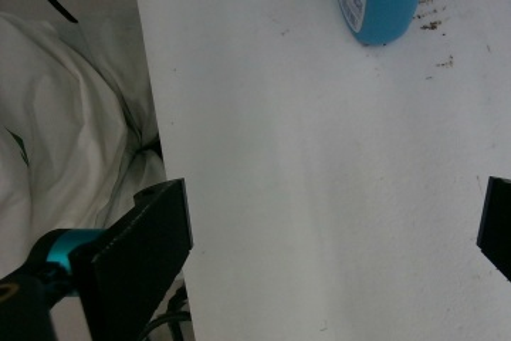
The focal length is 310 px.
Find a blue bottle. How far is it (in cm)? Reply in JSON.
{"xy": [379, 17], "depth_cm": 21.0}
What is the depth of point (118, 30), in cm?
40.3
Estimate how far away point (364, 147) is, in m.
0.242
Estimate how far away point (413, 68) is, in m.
0.245
